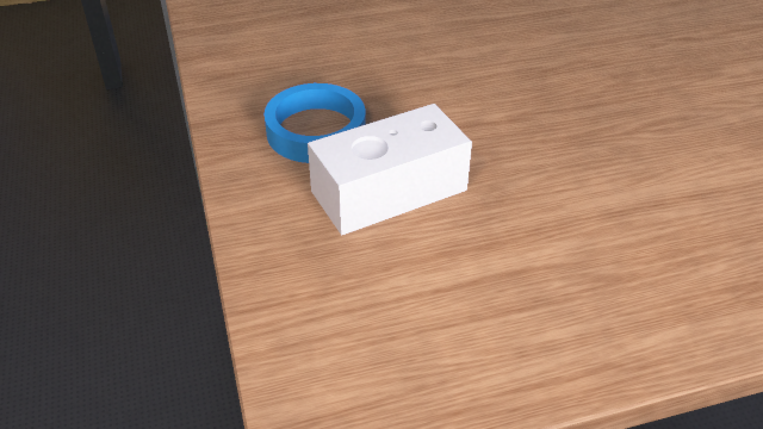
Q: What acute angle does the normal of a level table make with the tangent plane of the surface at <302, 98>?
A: Approx. 1 deg.
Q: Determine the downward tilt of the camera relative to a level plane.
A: Approx. 43 deg.
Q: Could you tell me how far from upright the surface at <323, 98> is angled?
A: Approx. 0 deg.
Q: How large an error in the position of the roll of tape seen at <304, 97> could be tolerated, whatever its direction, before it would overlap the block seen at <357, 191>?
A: Approx. 3 centimetres.
